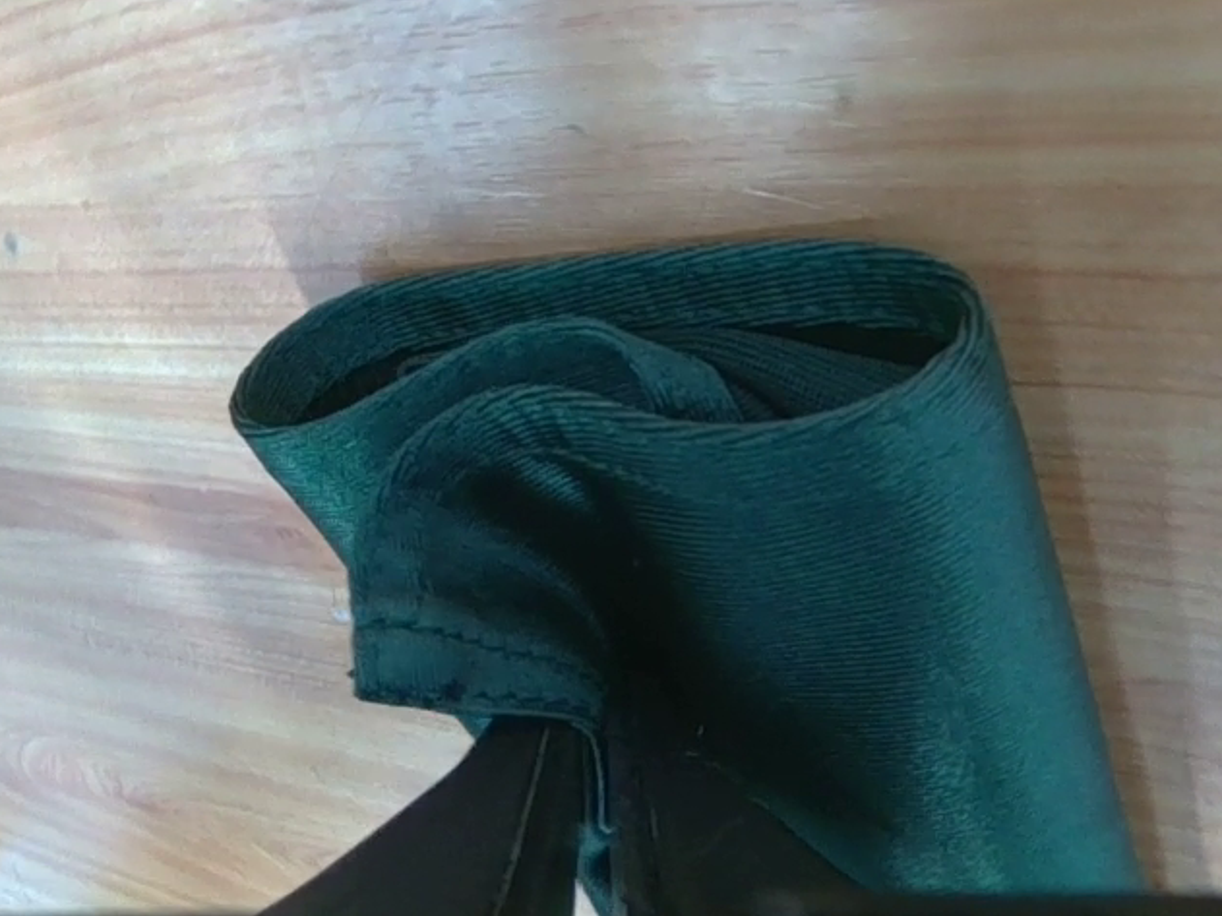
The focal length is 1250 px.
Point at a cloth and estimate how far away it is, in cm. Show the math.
Pixel: (653, 463)
Edge pixels: (353, 614), (1054, 556)
Apparent size = sqrt((1054 - 353)^2 + (614 - 556)^2) = 703 px
True size ≈ 6.6 cm
Depth = focal length * true size / apparent size = 1250 * 6.6 / 703 = 11.7 cm
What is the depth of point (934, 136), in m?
0.094
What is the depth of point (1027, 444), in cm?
10.9
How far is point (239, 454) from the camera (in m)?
0.165
